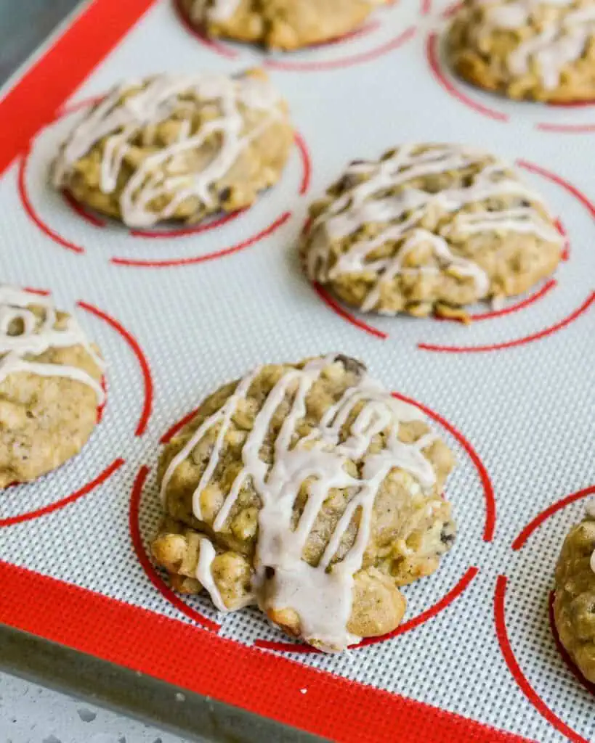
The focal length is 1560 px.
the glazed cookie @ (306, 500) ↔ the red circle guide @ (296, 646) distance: 3.0 cm
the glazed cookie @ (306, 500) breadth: 6.3 cm
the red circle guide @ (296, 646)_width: 7.5 cm
